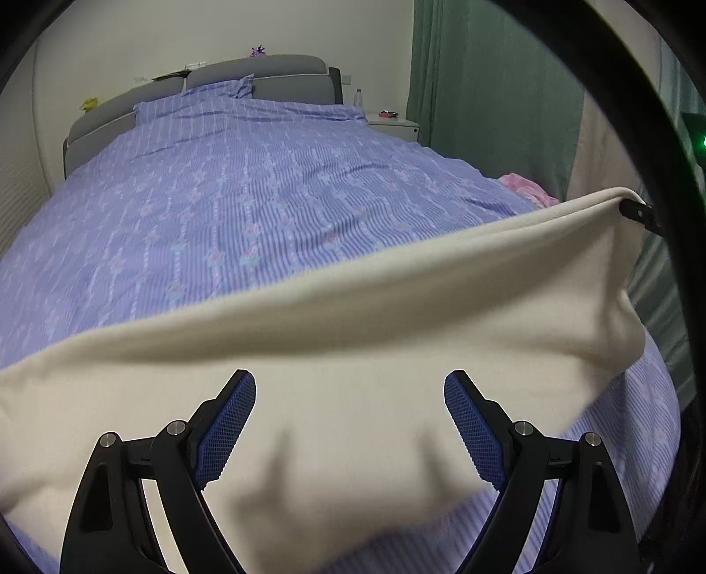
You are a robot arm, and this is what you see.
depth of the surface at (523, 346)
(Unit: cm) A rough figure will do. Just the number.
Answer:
19
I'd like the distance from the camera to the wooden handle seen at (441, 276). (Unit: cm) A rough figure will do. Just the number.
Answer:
wooden handle not found
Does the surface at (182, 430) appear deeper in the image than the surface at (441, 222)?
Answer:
no
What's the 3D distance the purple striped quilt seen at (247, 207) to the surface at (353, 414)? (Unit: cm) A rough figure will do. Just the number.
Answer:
32
